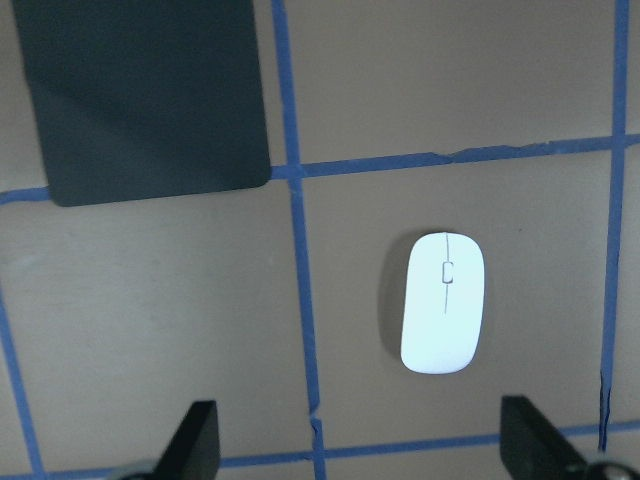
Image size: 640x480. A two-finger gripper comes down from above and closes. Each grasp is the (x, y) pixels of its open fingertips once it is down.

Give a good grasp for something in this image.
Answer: [[389, 301], [492, 305]]

